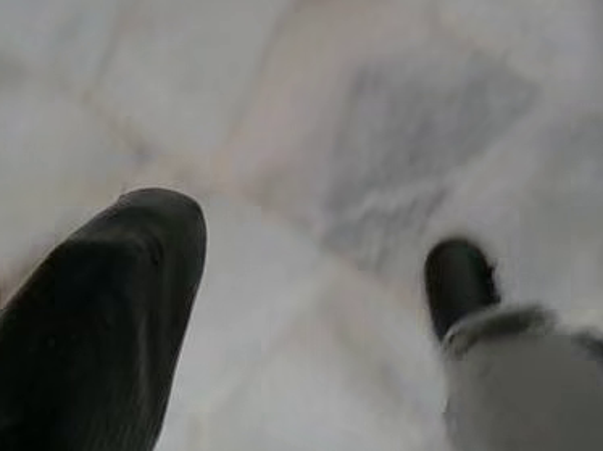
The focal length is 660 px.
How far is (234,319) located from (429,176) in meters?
0.240

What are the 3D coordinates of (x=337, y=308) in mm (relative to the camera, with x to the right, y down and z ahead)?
(37, 81, 650)

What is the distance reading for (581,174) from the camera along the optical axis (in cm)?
60.6

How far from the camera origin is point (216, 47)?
2.109 ft

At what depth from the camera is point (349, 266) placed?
2.113 feet

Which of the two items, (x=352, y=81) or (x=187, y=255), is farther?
(x=352, y=81)

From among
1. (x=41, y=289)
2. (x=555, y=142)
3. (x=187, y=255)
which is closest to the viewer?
(x=41, y=289)

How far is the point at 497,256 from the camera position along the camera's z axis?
62.2cm

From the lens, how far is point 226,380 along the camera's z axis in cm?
67.6

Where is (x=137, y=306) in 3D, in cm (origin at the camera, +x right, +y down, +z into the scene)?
(-1.8, 0.9, 7.6)

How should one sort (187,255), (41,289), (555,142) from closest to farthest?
1. (41,289)
2. (187,255)
3. (555,142)

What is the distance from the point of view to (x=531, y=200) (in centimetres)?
61.4

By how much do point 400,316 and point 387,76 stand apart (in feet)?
0.770

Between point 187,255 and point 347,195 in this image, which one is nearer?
point 187,255

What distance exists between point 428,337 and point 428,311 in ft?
0.084

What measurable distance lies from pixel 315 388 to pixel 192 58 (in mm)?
348

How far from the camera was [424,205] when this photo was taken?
628 mm

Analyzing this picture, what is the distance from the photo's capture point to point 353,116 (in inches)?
24.78

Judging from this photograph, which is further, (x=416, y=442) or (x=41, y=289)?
(x=416, y=442)

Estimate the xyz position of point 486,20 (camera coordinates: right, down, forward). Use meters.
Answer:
(0.178, -0.198, 0.604)

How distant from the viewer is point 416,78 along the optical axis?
617 mm

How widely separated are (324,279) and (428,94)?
207 millimetres
